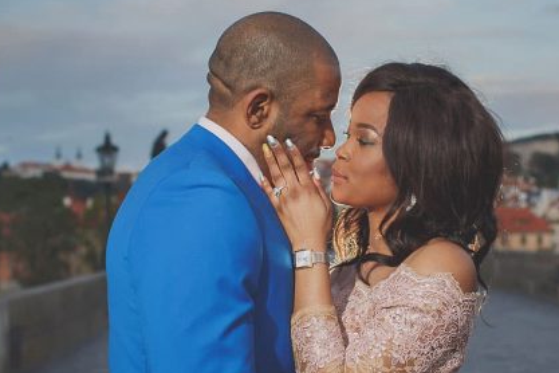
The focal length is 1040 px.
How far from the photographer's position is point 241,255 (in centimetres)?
165

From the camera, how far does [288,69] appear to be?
1867 millimetres

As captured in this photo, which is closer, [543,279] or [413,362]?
[413,362]

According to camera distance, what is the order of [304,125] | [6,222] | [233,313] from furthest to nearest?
[6,222] > [304,125] > [233,313]

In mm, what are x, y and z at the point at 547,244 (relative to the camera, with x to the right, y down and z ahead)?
(15936, 3471, 61083)

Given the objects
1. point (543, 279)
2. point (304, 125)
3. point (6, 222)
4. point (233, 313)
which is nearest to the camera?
point (233, 313)

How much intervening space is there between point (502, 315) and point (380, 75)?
16.7 metres

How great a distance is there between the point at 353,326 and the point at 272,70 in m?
0.57

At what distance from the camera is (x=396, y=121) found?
2120 mm

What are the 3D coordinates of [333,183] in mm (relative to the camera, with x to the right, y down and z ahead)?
(116, -7, 2244)

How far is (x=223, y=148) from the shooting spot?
1.86 metres

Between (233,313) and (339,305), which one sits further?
(339,305)

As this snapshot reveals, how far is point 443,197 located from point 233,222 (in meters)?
0.59

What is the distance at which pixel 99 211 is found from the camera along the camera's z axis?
27.0 m

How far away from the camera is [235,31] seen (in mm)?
1868

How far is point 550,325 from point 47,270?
923 inches

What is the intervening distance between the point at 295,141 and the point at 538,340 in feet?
42.4

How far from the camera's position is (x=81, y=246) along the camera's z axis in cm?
3705

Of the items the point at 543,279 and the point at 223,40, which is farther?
the point at 543,279

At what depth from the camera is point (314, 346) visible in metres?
1.90

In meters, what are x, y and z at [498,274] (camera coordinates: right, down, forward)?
(5.51, 2.22, 26.01)

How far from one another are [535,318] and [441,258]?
16081mm

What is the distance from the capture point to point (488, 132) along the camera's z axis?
209 cm
